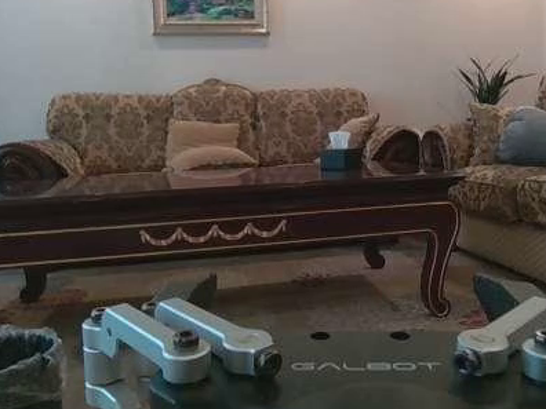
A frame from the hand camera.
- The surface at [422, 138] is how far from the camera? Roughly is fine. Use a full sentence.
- Along the camera's viewing axis, the surface at [422, 138] is 3.0 m out.
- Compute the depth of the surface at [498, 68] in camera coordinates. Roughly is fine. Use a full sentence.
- The range from the camera to the surface at [498, 68] is 4.0 m.
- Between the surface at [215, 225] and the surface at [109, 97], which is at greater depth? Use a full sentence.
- Of the surface at [215, 225] and the surface at [109, 97], the more distant from the viewpoint is the surface at [109, 97].
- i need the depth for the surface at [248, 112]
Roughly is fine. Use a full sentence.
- In this image, the depth of the surface at [248, 112] is roughly 3.6 m.
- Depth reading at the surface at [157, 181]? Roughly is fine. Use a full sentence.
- The camera is separated from the surface at [157, 181] by 2.0 m.
